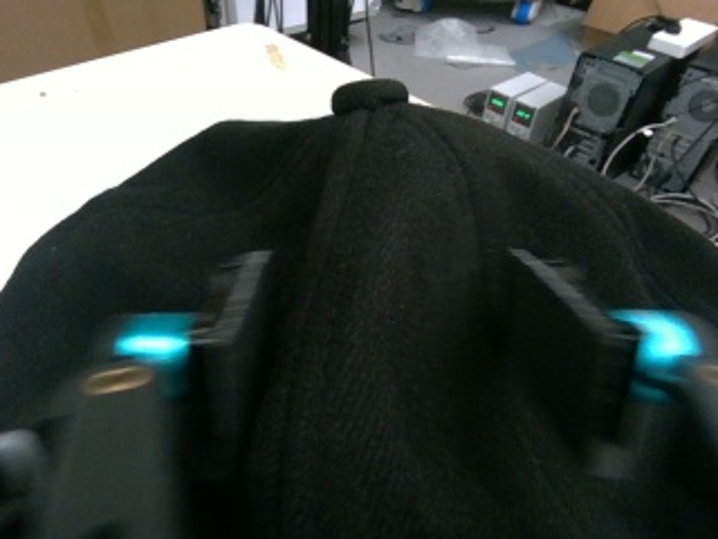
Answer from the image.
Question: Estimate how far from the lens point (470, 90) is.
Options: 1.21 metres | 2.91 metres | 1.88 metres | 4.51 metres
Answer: 1.88 metres

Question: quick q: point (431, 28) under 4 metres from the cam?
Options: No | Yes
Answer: Yes

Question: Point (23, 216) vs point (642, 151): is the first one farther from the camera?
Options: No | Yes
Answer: No

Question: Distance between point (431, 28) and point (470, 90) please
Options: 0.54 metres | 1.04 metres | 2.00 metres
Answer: 0.54 metres

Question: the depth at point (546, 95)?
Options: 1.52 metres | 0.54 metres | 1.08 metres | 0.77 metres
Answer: 1.52 metres

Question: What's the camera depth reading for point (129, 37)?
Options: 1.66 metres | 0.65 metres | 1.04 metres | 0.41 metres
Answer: 1.66 metres

